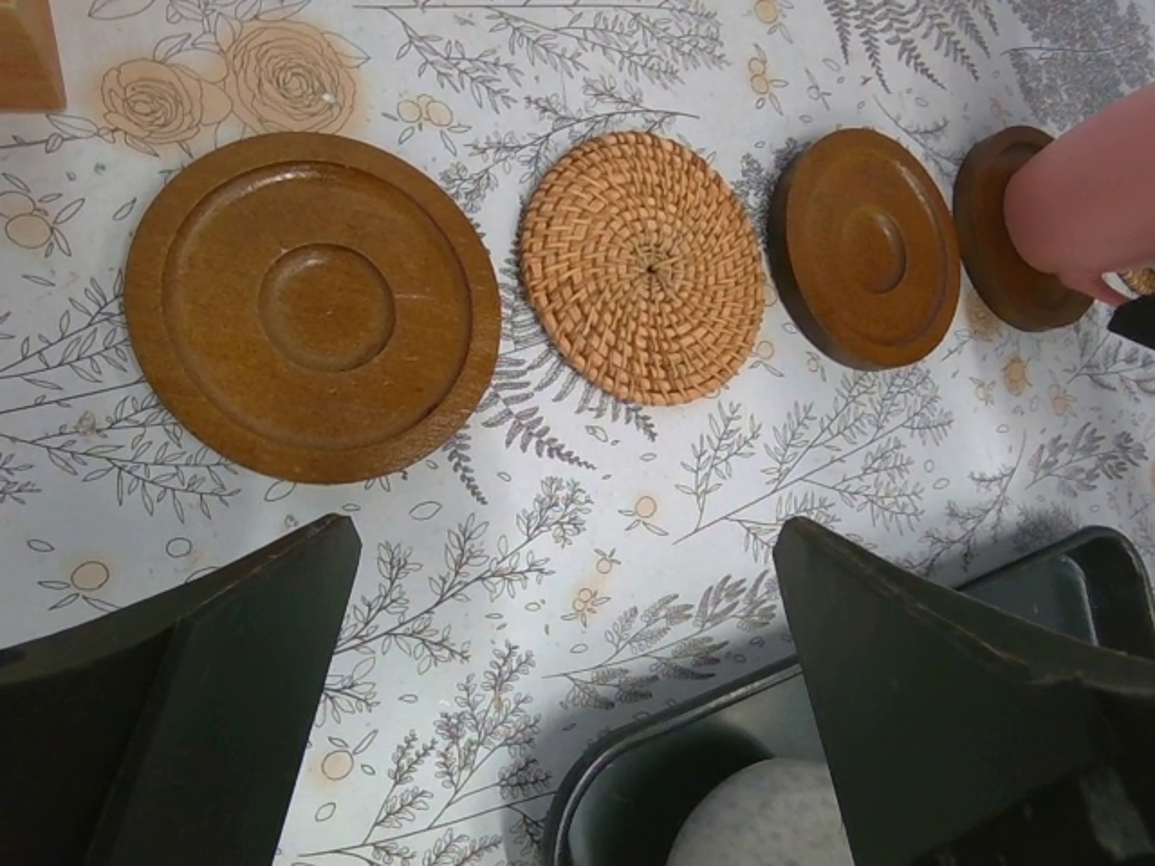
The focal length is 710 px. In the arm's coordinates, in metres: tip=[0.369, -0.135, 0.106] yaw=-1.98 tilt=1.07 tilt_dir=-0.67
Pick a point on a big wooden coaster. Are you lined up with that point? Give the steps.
Big wooden coaster: pixel (309, 305)
Spot straight below the gripper: (446, 532)
Error right in the picture ≈ -0.047 m
Error up in the picture ≈ 0.069 m
Picture right, in the arm's axes = (cos(yaw), sin(yaw)) = (cos(-1.98), sin(-1.98)) = (-0.398, -0.917)
Picture up, in the arm's axes = (-sin(yaw), cos(yaw)) = (0.917, -0.398)
Move = error right * picture right + error up * picture up = -0.047 * (-0.398, -0.917) + 0.069 * (0.917, -0.398) = (0.082, 0.016) m
Target = tip + move = (0.369, -0.135) + (0.082, 0.016) = (0.451, -0.119) m
Length of the move = sqrt(0.082^2 + 0.016^2) = 0.084 m
Lined up (within 0.02 m)? 0.084 >= 0.02, so no
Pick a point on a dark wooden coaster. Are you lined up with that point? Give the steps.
Dark wooden coaster: pixel (867, 248)
Spot straight below the gripper: (446, 532)
Error right in the picture ≈ 0.186 m
Error up in the picture ≈ 0.129 m
Picture right, in the arm's axes = (cos(yaw), sin(yaw)) = (cos(-1.98), sin(-1.98)) = (-0.398, -0.917)
Picture up, in the arm's axes = (-sin(yaw), cos(yaw)) = (0.917, -0.398)
Move = error right * picture right + error up * picture up = 0.186 * (-0.398, -0.917) + 0.129 * (0.917, -0.398) = (0.044, -0.222) m
Target = tip + move = (0.369, -0.135) + (0.044, -0.222) = (0.413, -0.357) m
Length of the move = sqrt(0.044^2 + (-0.222)^2) = 0.226 m
Lined up (within 0.02 m)? 0.226 >= 0.02, so no
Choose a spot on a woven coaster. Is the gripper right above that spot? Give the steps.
Woven coaster: pixel (645, 267)
Spot straight below the gripper: (446, 532)
Error right in the picture ≈ 0.071 m
Error up in the picture ≈ 0.100 m
Picture right, in the arm's axes = (cos(yaw), sin(yaw)) = (cos(-1.98), sin(-1.98)) = (-0.398, -0.917)
Picture up, in the arm's axes = (-sin(yaw), cos(yaw)) = (0.917, -0.398)
Move = error right * picture right + error up * picture up = 0.071 * (-0.398, -0.917) + 0.100 * (0.917, -0.398) = (0.063, -0.105) m
Target = tip + move = (0.369, -0.135) + (0.063, -0.105) = (0.432, -0.240) m
Length of the move = sqrt(0.063^2 + (-0.105)^2) = 0.122 m
Lined up (within 0.02 m)? 0.122 >= 0.02, so no
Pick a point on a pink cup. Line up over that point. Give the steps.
Pink cup: pixel (1094, 192)
Spot straight below the gripper: (446, 532)
Error right in the picture ≈ 0.274 m
Error up in the picture ≈ 0.153 m
Picture right, in the arm's axes = (cos(yaw), sin(yaw)) = (cos(-1.98), sin(-1.98)) = (-0.398, -0.917)
Picture up, in the arm's axes = (-sin(yaw), cos(yaw)) = (0.917, -0.398)
Move = error right * picture right + error up * picture up = 0.274 * (-0.398, -0.917) + 0.153 * (0.917, -0.398) = (0.031, -0.312) m
Target = tip + move = (0.369, -0.135) + (0.031, -0.312) = (0.400, -0.447) m
Length of the move = sqrt(0.031^2 + (-0.312)^2) = 0.314 m
Already lined up (within 0.02 m)? 0.314 >= 0.02, so no
